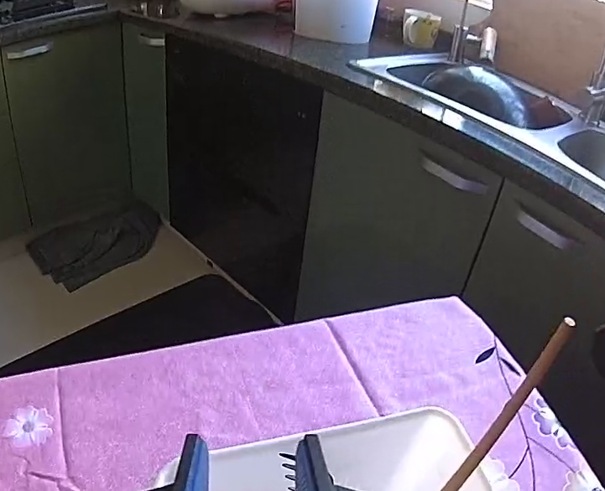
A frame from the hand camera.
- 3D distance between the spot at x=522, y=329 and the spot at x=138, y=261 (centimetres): 127
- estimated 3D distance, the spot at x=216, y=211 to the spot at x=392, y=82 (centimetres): 71
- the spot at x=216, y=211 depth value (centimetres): 147
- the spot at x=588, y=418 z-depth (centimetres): 74
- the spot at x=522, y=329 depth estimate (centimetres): 81
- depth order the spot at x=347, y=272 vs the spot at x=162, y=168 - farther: spot at x=162, y=168
